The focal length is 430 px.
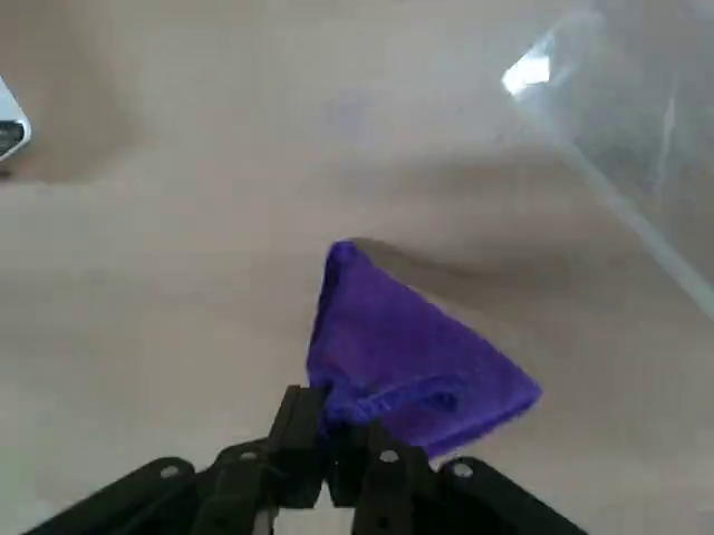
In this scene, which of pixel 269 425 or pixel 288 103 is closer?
pixel 288 103

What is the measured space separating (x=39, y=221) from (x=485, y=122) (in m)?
0.511

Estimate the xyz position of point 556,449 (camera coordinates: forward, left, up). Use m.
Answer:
(0.423, -0.193, -0.176)

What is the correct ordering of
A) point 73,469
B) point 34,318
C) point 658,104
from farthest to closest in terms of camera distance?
point 73,469 → point 34,318 → point 658,104

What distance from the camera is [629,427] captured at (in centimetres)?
39.4

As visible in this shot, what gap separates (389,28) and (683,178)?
249 mm

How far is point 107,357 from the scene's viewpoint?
21.88 inches

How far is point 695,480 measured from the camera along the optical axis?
1.290 ft

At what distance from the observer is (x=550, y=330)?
1.260 feet

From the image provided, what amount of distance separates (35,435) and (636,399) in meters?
0.808

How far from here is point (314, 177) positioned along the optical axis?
1.299ft

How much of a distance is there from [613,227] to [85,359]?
629mm

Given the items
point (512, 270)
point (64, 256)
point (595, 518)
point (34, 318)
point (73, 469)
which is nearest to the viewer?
point (512, 270)

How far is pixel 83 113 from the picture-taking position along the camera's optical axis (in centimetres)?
43.8

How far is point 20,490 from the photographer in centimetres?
72.4

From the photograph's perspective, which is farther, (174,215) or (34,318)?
(34,318)

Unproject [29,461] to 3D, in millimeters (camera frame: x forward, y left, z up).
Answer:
(686, 530, -305)

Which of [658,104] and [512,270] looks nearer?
[658,104]

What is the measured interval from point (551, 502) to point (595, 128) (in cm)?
37.1

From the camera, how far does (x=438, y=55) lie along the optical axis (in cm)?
33.4

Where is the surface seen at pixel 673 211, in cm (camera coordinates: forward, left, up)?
(32.6, -23.9, 4.7)

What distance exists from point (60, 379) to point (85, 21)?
1.510ft

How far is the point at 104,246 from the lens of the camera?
0.493 m
